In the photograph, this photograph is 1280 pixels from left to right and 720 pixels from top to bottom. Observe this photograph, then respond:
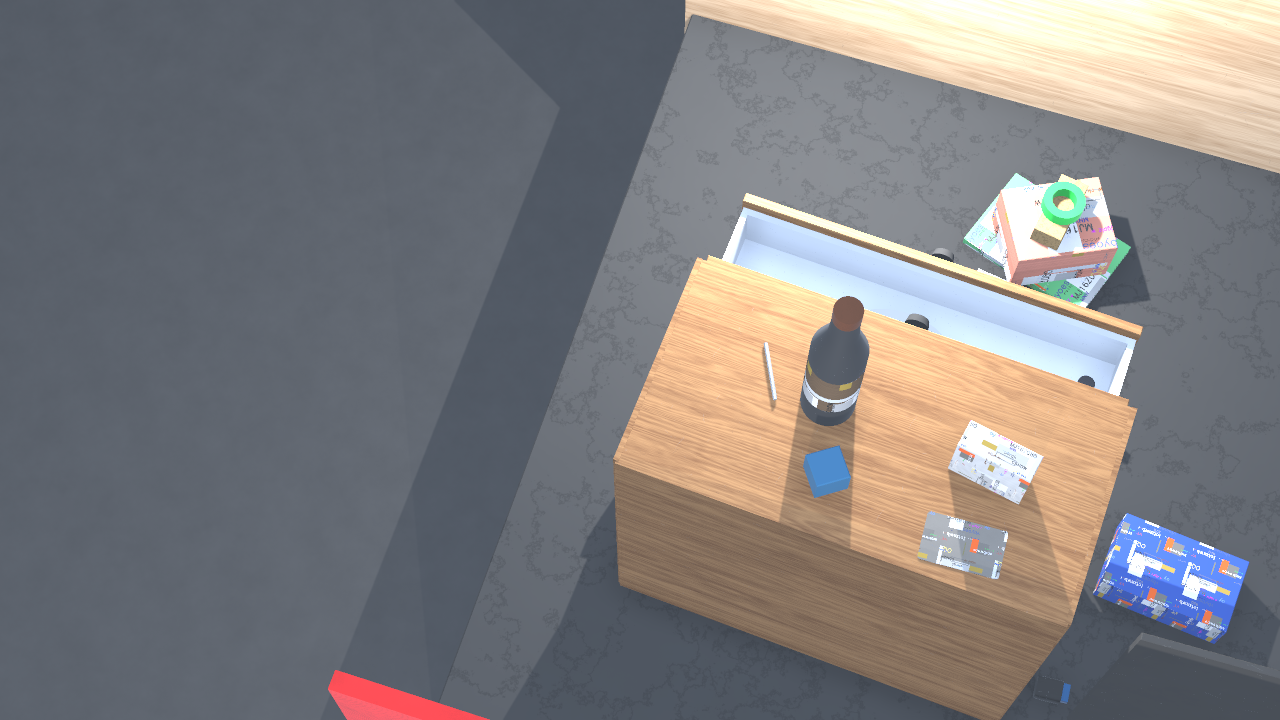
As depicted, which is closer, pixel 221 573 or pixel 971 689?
pixel 971 689

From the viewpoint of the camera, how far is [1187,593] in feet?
7.855

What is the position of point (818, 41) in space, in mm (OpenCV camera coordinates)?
(255, -456, 2761)

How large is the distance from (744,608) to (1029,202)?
68.3 cm

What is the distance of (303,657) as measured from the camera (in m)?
3.117

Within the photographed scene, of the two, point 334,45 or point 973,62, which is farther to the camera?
point 334,45

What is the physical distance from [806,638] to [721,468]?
40.5cm

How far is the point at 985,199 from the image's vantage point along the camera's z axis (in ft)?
8.787

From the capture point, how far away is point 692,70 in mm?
2762

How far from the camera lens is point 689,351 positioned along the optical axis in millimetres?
2099

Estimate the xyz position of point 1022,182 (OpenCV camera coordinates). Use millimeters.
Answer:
(530, -246, 2674)

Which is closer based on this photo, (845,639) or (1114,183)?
(845,639)

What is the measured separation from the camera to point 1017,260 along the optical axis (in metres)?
2.543

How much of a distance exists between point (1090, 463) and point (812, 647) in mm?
495

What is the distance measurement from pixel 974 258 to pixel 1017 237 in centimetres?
10.3

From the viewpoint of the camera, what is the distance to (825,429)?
2.062m

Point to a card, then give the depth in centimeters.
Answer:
(963, 545), 201.0 centimeters

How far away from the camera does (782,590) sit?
87.57 inches
